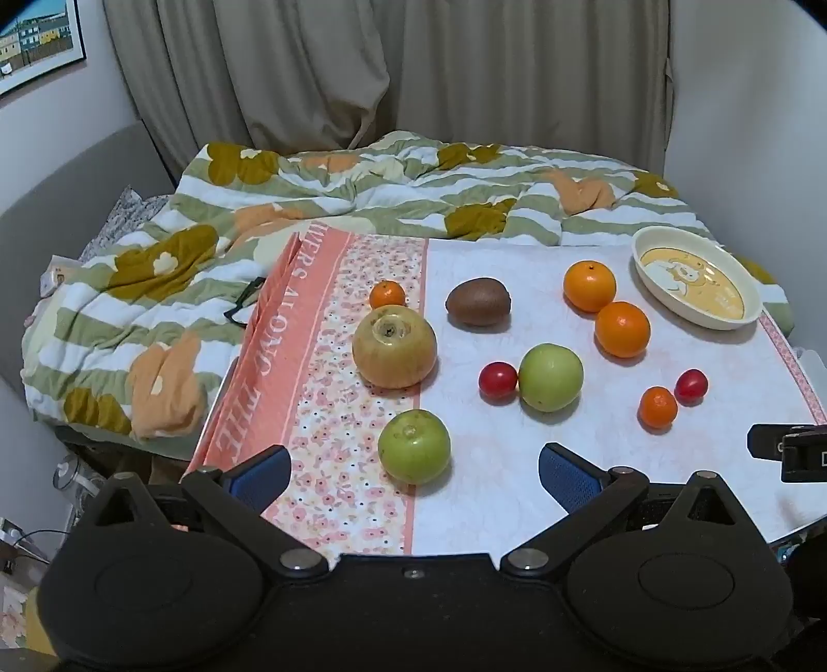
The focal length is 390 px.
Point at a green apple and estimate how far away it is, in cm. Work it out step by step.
Location: (413, 447)
Edge pixels: (398, 414), (431, 481)
Span in the image = sqrt((431 - 398)^2 + (481 - 414)^2) = 75 px
Real span: about 5.3 cm
Distance from the camera = focal length * real span / span in the image = 390 * 5.3 / 75 = 27.6 cm
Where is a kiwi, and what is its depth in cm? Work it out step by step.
Location: (479, 301)
Edge pixels: (445, 303), (510, 303)
Span in the image = 510 - 445 = 65 px
Real span: about 6.4 cm
Distance from the camera = focal length * real span / span in the image = 390 * 6.4 / 65 = 38.4 cm
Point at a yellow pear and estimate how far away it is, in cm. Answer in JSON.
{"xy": [395, 346], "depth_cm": 30.6}
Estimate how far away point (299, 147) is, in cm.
128.3
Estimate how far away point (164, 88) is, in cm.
101.9
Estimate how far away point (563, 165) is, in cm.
111.3
